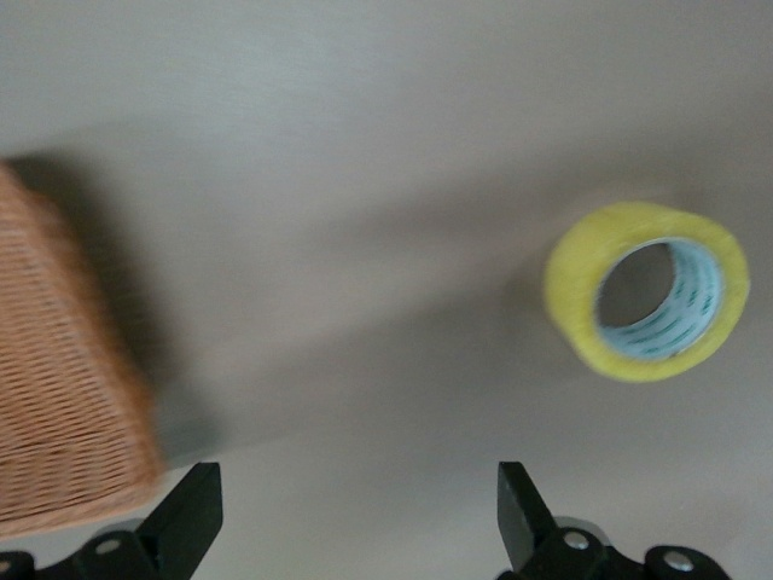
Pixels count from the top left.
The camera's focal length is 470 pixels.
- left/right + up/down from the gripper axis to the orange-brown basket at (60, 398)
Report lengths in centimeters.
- 23.1 centimeters to the left / 2.8 centimeters down
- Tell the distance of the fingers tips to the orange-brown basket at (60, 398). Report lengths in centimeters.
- 29.0 centimeters
